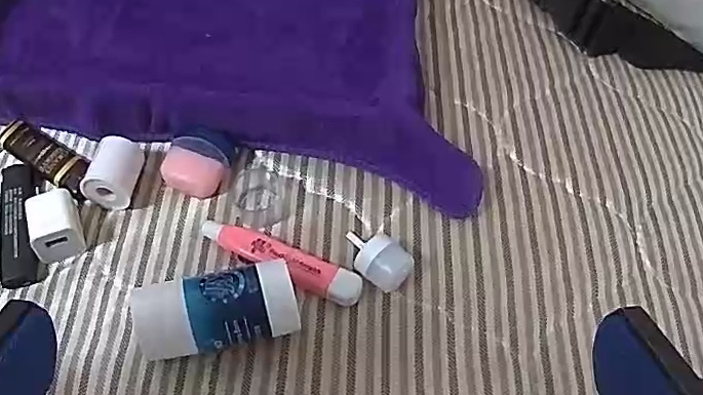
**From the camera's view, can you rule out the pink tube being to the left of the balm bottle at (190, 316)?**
Yes

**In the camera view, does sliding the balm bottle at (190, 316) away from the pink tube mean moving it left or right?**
Left

